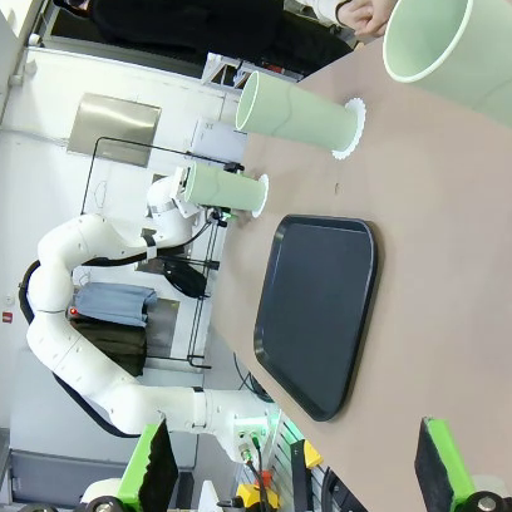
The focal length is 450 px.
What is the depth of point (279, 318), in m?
0.770
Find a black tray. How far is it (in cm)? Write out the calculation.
Location: (321, 269)
Endpoints: (295, 398), (332, 218)
Span in the image = √((332 - 295)² + (398 - 218)²) = 184 px
Actual span ≈ 26.4 cm
Distance from the camera = focal length · actual span / span in the image = 450 · 26.4 / 184 = 64.6 cm
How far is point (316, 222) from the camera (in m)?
0.670
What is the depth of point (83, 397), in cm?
104.9
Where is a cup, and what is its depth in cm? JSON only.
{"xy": [463, 45], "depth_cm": 19.8}
